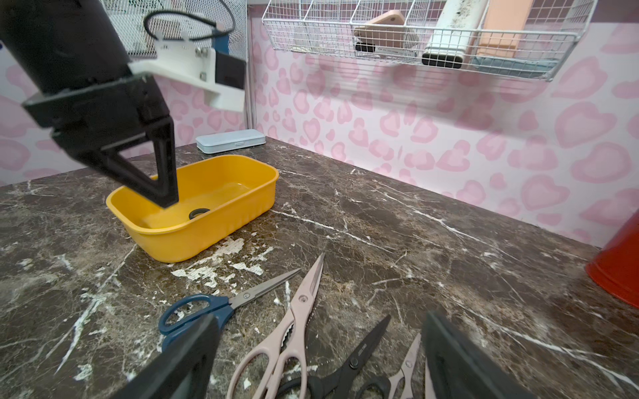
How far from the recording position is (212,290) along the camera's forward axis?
28.5 centimetres

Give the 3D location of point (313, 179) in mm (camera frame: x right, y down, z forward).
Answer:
(-10, -49, 571)

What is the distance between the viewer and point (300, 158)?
0.680 metres

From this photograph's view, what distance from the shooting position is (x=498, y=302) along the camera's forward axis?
0.988 feet

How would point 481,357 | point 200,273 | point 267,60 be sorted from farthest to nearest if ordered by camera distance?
1. point 267,60
2. point 200,273
3. point 481,357

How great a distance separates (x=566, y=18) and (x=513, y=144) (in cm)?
19.9

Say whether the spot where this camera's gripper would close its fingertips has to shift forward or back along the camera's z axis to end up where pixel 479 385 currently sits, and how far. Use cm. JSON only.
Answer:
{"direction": "back", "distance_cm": 3.6}

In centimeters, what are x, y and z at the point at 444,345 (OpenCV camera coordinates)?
(4.4, 4.7, 7.7)

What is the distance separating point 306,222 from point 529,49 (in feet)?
1.321

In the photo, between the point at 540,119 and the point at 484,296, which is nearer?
the point at 484,296

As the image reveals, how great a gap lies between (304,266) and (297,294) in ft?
0.175

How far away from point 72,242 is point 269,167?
0.316 metres

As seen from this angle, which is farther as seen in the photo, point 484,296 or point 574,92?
point 574,92

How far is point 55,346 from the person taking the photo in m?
0.221

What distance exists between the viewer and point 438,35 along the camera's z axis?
0.353 metres

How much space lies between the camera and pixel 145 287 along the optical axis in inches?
11.05

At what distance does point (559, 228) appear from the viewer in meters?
0.471

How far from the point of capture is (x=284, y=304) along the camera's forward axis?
277 millimetres

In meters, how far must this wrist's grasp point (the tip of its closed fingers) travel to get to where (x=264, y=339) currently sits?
0.174

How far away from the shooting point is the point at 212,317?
0.299 feet

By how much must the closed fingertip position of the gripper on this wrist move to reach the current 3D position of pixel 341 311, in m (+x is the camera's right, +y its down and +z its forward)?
(0.029, 0.077, 0.179)

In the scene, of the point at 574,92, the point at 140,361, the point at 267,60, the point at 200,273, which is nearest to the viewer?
the point at 140,361

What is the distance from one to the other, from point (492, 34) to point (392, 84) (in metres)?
0.266

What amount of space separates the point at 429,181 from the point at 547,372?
16.61 inches

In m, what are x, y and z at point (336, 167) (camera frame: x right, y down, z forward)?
(0.055, -0.087, 0.642)

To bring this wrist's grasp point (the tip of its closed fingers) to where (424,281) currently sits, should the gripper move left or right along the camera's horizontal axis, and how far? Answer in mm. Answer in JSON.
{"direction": "right", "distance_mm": 153}
